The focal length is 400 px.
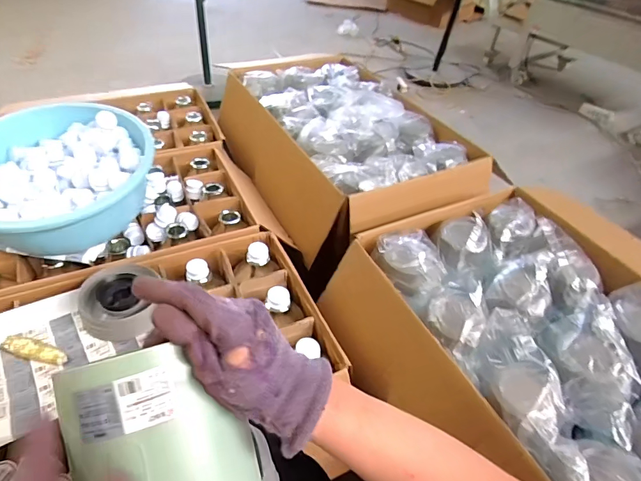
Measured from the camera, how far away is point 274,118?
1.083 m

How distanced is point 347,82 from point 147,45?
1.443 meters

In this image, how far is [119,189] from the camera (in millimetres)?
713

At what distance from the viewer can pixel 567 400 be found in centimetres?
62.6

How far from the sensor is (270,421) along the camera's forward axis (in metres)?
0.279

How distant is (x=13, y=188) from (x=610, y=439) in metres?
1.056

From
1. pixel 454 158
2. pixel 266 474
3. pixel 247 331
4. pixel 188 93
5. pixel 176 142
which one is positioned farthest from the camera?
pixel 188 93

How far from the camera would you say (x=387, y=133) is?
3.499 ft

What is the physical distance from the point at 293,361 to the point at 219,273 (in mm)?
575

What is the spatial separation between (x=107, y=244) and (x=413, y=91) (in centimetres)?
174.8

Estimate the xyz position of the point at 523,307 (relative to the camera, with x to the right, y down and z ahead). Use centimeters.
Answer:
(34.3, 11.4, 70.5)

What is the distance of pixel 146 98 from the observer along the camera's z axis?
1238mm

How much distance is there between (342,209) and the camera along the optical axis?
2.887 ft

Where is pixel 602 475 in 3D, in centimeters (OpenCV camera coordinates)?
(34.3, 28.7, 51.3)

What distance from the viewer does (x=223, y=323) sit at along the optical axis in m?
0.264

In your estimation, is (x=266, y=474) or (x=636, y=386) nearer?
(x=266, y=474)

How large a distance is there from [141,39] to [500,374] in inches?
91.51

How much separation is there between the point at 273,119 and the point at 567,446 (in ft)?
3.027

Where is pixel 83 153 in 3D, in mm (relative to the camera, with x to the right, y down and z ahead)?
(-475, -175, 784)

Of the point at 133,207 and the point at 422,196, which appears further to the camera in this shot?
the point at 422,196

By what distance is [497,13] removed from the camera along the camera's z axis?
7.075 feet

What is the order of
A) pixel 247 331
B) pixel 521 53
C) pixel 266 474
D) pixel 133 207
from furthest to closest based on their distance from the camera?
pixel 521 53 → pixel 133 207 → pixel 266 474 → pixel 247 331

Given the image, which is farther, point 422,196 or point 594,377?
point 422,196
